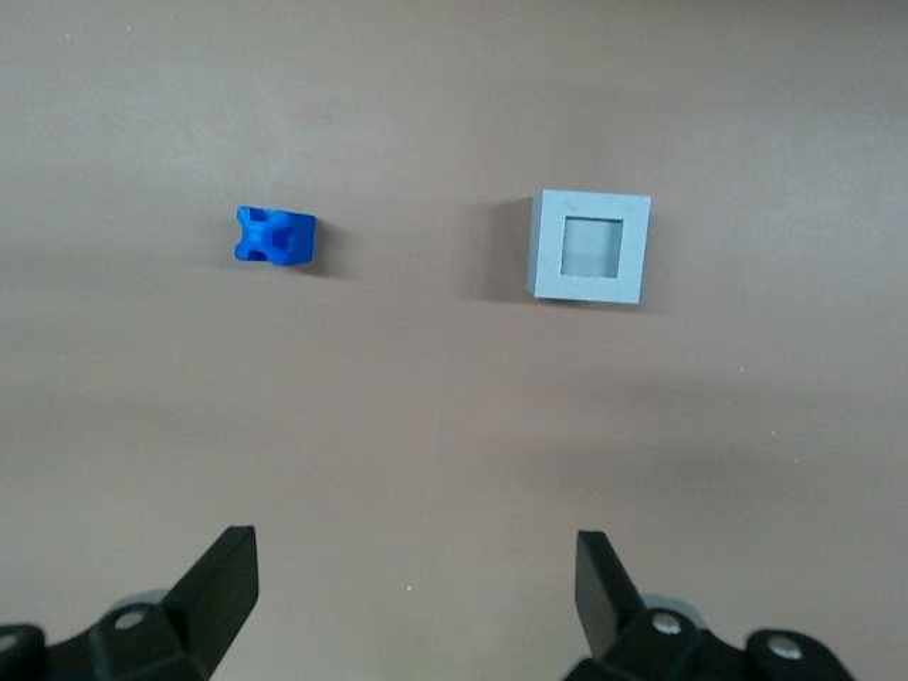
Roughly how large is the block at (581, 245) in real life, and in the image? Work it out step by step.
Real span ≈ 9.5 cm
Edges: (531, 242), (644, 250)
Apparent span = √((644 − 531)² + (250 − 242)²) = 113 px
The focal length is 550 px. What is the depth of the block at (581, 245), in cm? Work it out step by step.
Distance from the camera = focal length × real span ÷ apparent span = 550 × 9.5 ÷ 113 = 46.2 cm
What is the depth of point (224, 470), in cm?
58.6
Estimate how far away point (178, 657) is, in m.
0.079
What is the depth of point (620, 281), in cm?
46.7
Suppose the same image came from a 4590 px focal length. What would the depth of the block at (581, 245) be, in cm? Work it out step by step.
Distance from the camera = focal length × real span ÷ apparent span = 4590 × 9.5 ÷ 113 = 385.9 cm
